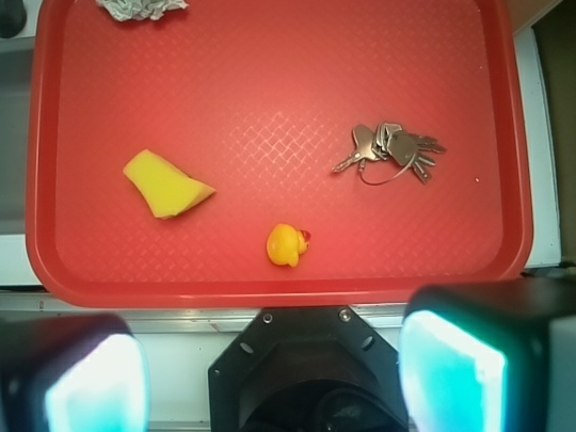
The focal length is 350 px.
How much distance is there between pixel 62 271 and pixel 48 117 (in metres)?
0.126

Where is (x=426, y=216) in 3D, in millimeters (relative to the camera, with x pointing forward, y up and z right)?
(292, 0, 114)

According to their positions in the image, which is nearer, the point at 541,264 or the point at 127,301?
the point at 127,301

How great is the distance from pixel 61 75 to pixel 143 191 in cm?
13.7

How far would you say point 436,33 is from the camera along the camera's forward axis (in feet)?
0.992

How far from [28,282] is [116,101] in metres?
0.170

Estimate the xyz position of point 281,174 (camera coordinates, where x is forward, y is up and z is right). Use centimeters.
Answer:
(28.6, 3.4, -0.6)

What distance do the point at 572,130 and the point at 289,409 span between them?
0.327 m

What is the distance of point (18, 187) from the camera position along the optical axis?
0.931 ft

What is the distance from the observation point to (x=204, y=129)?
0.285m

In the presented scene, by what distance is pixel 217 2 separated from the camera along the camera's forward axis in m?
0.292

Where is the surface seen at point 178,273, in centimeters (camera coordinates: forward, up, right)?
(28.0, -4.6, -8.8)

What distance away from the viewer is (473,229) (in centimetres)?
29.4

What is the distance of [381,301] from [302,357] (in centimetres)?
7.9

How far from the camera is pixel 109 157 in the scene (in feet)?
0.918

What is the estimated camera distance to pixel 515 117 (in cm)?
29.0

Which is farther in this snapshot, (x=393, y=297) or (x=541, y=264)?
(x=541, y=264)

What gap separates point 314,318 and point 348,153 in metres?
0.134

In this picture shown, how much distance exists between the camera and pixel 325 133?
29.0cm

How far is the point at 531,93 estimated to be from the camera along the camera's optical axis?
1.044ft
